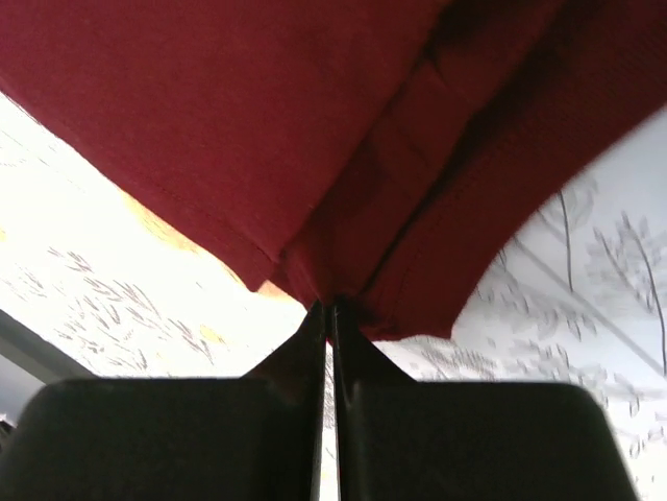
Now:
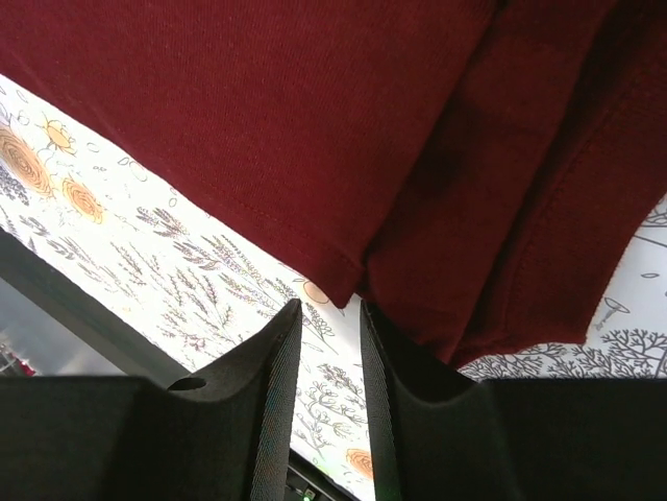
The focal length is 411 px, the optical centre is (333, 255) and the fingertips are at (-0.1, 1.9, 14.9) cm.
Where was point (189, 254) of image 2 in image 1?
[98, 287]
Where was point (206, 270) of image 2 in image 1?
[114, 301]
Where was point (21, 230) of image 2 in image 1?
out of view
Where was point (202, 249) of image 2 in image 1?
[111, 288]
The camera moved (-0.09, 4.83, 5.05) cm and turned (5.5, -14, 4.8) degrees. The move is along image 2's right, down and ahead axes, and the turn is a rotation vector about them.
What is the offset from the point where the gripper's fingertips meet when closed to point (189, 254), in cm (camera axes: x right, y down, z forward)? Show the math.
Same point in image 1: (98, 287)
Lens distortion: small
Without the rotation = (98, 287) rotated by (-5.5, 14, -4.8) degrees = (219, 336)
Shift in y = 336 - 254 = 82 px
Pixels from centre = 336 - 255 = 81 px
Depth = (focal length * move down - pixels from centre * move ahead) / shift = (411 * 4.83 - 81 * 5.05) / 82 = (1985.13 - 409.05) / 82 = 1576.08 / 82 = 19.2 cm
Right of the camera = (x - centre x) * depth / focal length = (189 - 333) * 19.2 / 411 = -6.7 cm
Down from the camera = (y - centre y) * depth / focal length = (254 - 255) * 19.2 / 411 = 0.0 cm
From the fingertips = (right, down, depth) - fingertips = (-6.7, 0.0, 19.2) - (-0.1, 1.9, 14.9) = (-6.6, -1.9, 4.3) cm
Between the fingers? no
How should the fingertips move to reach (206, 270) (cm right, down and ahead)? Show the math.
Same point in image 1: (114, 301)
Lens distortion: small
Without the rotation = (114, 301) rotated by (-5.5, 14, -4.8) degrees = (233, 349)
Shift in y = 349 - 270 = 79 px
Pixels from centre = 349 - 255 = 94 px
Depth = (focal length * move down - pixels from centre * move ahead) / shift = (411 * 4.83 - 94 * 5.05) / 79 = (1985.13 - 474.7) / 79 = 1510.43 / 79 = 19.1 cm
Right of the camera = (x - centre x) * depth / focal length = (206 - 333) * 19.1 / 411 = -5.9 cm
Down from the camera = (y - centre y) * depth / focal length = (270 - 255) * 19.1 / 411 = 0.7 cm
From the fingertips = (right, down, depth) - fingertips = (-5.9, 0.7, 19.1) - (-0.1, 1.9, 14.9) = (-5.8, -1.2, 4.2) cm
Between the fingers? no
